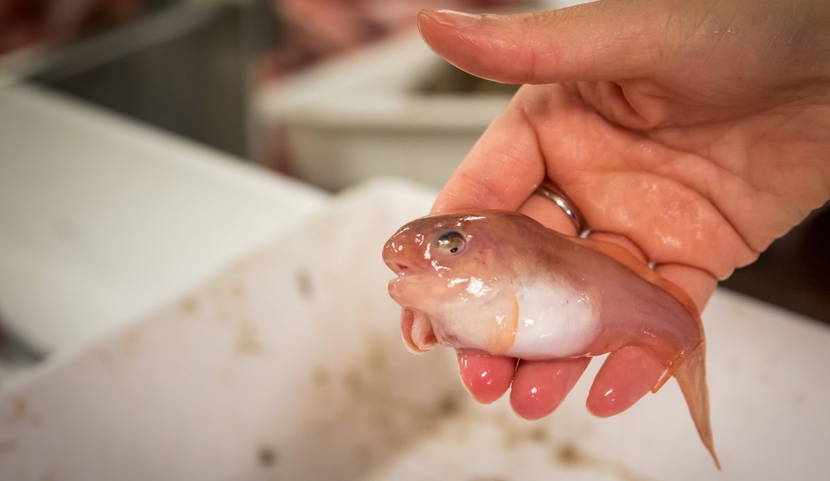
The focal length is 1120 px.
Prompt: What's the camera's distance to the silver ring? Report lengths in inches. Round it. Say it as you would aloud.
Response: Twelve inches

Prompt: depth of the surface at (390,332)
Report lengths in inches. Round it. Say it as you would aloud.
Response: Seventeen inches

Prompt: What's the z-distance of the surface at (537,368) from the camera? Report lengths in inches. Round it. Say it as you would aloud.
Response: Eleven inches

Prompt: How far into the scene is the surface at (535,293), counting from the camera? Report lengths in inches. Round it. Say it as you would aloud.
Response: Eleven inches

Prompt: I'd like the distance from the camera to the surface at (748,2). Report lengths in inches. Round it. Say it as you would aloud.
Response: Eleven inches

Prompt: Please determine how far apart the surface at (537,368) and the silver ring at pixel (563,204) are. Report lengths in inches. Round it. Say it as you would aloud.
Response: Two inches

